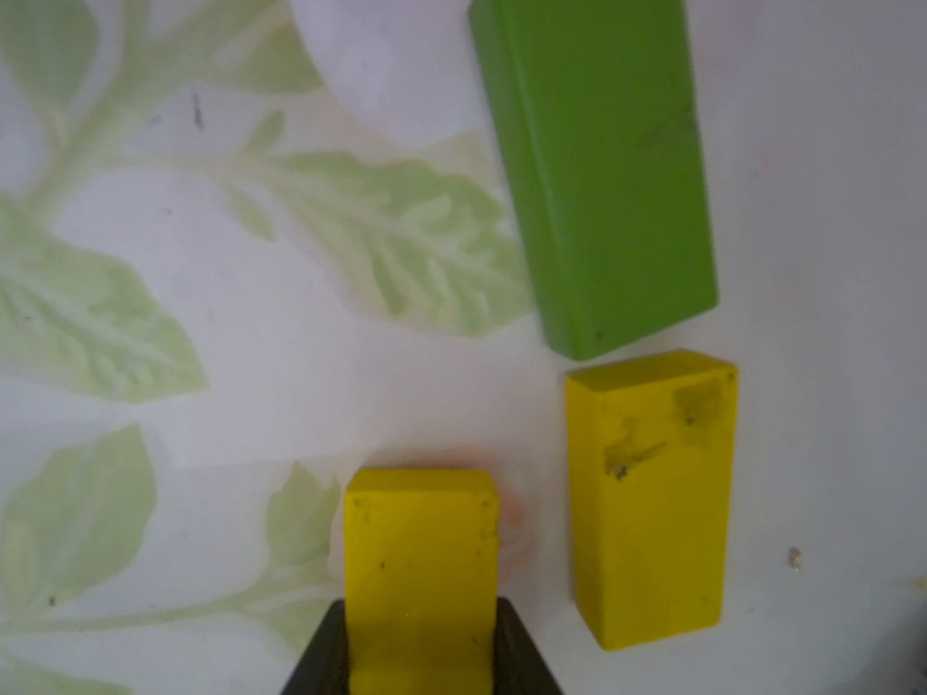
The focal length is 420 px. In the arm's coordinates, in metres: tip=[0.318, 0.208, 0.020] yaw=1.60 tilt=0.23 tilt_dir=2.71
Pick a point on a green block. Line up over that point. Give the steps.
Green block: at (586, 68)
Going straight down, the gripper lands at: (421, 616)
Gap right in the picture ≈ 0.027 m
Gap up in the picture ≈ 0.101 m
Picture right, in the arm's axes = (cos(yaw), sin(yaw)) = (cos(1.60), sin(1.60)) = (-0.029, 1.000)
Picture up, in the arm's axes = (-sin(yaw), cos(yaw)) = (-1.000, -0.029)
Move = gap right × picture right + gap up × picture up = 0.027 × (-0.029, 1.000) + 0.101 × (-1.000, -0.029) = (-0.102, 0.024) m
Goal = tip + move = (0.318, 0.208) + (-0.102, 0.024) = (0.216, 0.232) m
Distance to move = √((-0.102)² + 0.024²) = 0.105 m
Lined up to begin with (within 0.02 m)? 0.105 ≥ 0.02, so no
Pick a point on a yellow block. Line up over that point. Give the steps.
Yellow block: at (652, 407)
Going straight down, the gripper lands at: (421, 616)
Gap right in the picture ≈ 0.046 m
Gap up in the picture ≈ 0.046 m
Picture right, in the arm's axes = (cos(yaw), sin(yaw)) = (cos(1.60), sin(1.60)) = (-0.029, 1.000)
Picture up, in the arm's axes = (-sin(yaw), cos(yaw)) = (-1.000, -0.029)
Move = gap right × picture right + gap up × picture up = 0.046 × (-0.029, 1.000) + 0.046 × (-1.000, -0.029) = (-0.047, 0.045) m
Goal = tip + move = (0.318, 0.208) + (-0.047, 0.045) = (0.271, 0.253) m
Distance to move = √((-0.047)² + 0.045²) = 0.065 m
Lined up to begin with (within 0.02 m)? 0.065 ≥ 0.02, so no
